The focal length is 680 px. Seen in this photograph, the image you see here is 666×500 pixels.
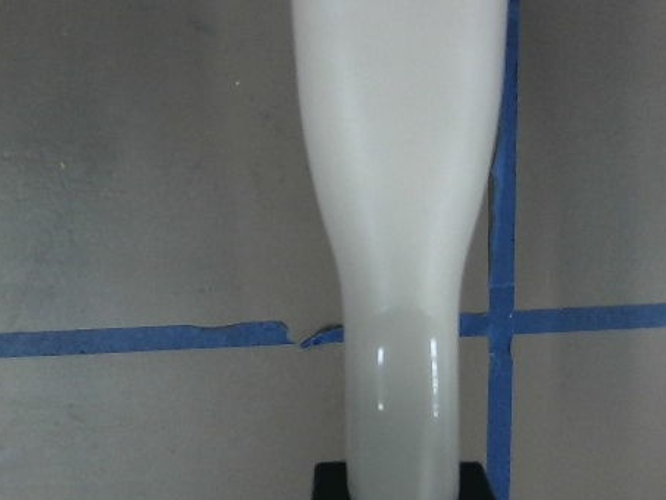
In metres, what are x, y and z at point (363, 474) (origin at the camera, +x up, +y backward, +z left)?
(-0.043, -0.130, -0.006)

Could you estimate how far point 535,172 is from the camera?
0.252 metres

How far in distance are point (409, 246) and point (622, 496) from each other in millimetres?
220

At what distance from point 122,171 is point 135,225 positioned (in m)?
0.021

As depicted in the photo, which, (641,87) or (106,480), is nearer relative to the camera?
(641,87)

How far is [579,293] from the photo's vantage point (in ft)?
0.863

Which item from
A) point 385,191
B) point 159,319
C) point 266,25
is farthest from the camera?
point 159,319

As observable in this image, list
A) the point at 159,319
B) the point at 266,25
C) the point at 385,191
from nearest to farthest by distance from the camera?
the point at 385,191 < the point at 266,25 < the point at 159,319

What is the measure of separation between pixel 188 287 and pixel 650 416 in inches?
7.63

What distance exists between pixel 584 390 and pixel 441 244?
17.8 centimetres

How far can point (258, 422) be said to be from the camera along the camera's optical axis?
0.903 ft

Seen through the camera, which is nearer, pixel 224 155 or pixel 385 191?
pixel 385 191

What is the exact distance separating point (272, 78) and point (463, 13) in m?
0.137

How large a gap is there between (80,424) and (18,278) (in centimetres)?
6.3

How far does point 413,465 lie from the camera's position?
0.127 m

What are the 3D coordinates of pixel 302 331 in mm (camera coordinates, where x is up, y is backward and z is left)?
(-32, -267, 12)

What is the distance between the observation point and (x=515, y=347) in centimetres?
26.8

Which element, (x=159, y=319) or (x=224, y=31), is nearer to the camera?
(x=224, y=31)

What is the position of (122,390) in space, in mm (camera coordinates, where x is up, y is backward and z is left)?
(-56, -272, 83)

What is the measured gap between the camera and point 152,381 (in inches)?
10.68

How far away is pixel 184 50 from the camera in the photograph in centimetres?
24.4

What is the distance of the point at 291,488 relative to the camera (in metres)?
0.282

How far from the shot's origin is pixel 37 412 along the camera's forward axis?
27.4 cm
